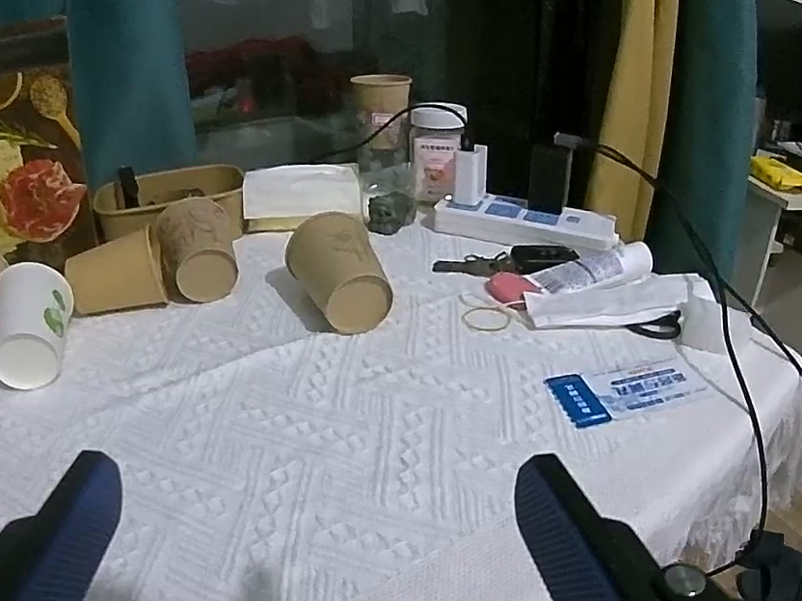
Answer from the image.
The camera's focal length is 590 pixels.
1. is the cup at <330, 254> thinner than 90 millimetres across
yes
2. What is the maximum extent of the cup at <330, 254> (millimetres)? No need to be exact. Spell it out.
one hundred one millimetres
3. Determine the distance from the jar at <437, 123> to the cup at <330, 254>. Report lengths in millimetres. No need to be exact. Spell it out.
two hundred eighty millimetres
